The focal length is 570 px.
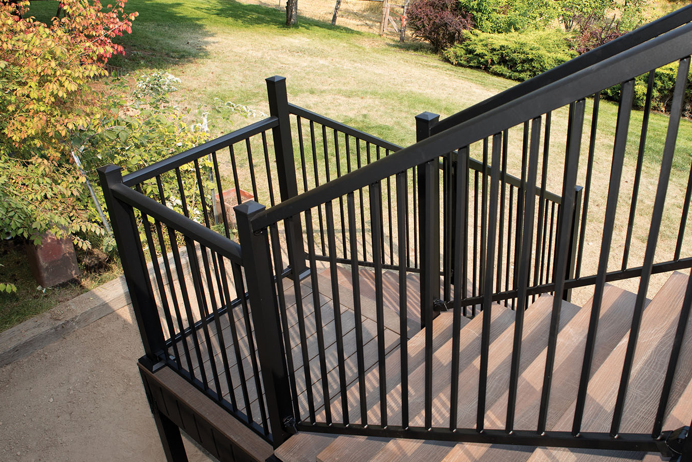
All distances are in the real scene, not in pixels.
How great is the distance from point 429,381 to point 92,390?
2.97 metres

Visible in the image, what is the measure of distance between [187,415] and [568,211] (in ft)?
6.90

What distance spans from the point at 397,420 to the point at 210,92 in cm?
806

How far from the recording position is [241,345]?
121 inches

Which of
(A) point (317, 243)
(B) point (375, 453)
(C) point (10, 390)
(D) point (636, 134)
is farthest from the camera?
(D) point (636, 134)

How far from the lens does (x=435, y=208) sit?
2.30 metres

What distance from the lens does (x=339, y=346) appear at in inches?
73.8

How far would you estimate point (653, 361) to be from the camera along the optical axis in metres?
1.86

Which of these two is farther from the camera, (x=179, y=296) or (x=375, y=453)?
(x=179, y=296)

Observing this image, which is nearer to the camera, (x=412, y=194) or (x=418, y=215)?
(x=418, y=215)

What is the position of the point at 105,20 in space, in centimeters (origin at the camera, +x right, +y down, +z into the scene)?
(-194, -171, 467)

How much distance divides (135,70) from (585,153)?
24.7 ft

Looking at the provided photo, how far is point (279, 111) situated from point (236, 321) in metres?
1.21

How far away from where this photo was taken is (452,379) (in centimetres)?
161

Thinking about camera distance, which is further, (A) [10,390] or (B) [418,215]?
(A) [10,390]

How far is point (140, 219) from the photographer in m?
5.03

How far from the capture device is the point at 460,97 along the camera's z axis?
1067 centimetres

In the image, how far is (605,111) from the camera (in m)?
10.9

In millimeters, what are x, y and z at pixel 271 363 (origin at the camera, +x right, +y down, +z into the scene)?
(-252, 446, 2004)

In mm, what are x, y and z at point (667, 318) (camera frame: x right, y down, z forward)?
(1206, 328, 2109)

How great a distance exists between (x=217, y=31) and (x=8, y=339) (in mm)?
10725

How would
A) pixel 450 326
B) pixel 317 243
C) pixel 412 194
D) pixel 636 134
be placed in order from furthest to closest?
1. pixel 636 134
2. pixel 412 194
3. pixel 317 243
4. pixel 450 326

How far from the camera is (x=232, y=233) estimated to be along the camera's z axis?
540 centimetres
